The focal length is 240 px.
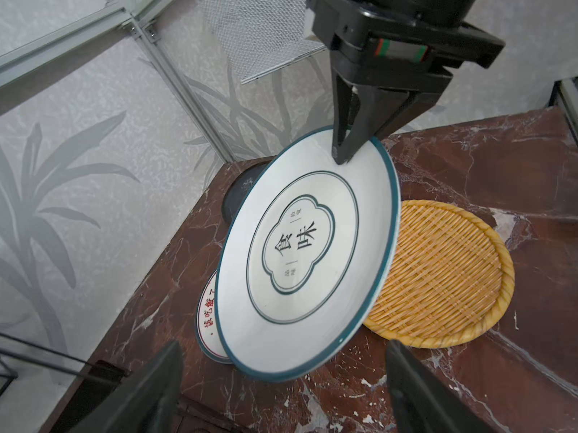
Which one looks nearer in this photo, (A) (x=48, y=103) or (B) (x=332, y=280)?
(B) (x=332, y=280)

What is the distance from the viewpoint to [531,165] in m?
0.33

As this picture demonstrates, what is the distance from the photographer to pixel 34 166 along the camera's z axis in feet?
1.39

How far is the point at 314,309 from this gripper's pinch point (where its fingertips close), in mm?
71

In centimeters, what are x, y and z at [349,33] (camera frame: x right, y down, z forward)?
(2.8, -8.0, 11.3)

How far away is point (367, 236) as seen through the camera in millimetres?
159

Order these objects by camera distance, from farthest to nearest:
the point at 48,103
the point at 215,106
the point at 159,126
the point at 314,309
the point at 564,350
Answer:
the point at 215,106 > the point at 159,126 > the point at 48,103 > the point at 564,350 > the point at 314,309

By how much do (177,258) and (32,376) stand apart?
293mm

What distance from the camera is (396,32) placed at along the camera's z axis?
113mm

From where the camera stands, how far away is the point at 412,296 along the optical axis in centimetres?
27.9

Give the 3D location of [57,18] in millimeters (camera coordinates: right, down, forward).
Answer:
(-435, -350, 447)

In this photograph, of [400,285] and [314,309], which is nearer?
[314,309]

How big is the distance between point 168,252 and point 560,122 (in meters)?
0.72

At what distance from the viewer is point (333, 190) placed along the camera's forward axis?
0.21 meters

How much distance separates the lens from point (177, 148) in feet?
2.14

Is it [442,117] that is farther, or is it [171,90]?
[171,90]

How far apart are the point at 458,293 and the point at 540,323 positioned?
64mm

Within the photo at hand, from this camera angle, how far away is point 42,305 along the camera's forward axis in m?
0.43

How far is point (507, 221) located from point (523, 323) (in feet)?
0.38

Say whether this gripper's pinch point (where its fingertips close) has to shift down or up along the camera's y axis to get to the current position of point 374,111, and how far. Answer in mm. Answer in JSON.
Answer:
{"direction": "up", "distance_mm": 110}

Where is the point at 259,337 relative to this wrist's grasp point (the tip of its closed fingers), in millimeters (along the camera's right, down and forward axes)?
(-20, 34, 84)

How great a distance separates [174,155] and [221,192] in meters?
0.16

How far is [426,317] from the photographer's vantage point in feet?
0.84

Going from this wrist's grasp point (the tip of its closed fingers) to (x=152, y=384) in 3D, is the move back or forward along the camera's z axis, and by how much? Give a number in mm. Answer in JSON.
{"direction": "back", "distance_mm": 18}

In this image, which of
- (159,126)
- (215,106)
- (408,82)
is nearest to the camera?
(408,82)

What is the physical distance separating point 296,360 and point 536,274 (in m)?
0.27

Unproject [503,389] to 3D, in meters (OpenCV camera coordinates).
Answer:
(0.183, 0.139, 0.212)
